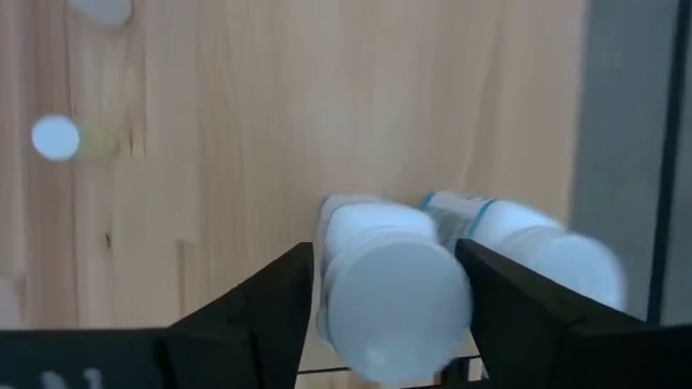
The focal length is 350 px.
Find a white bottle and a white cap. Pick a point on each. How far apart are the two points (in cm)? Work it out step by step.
White bottle: pixel (517, 231), depth: about 11.4 cm
White cap: pixel (56, 131), depth: about 21.5 cm
Gap in the image plane: about 24.3 cm
Depth gap = 21.5 - 11.4 = 10.1 cm
Straight-line distance = sqrt(gap in the image plane^2 + depth gap^2) = sqrt(24.3^2 + 10.1^2) = 26.3 cm
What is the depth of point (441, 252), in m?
0.085
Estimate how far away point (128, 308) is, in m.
0.288
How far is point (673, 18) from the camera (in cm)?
129.1
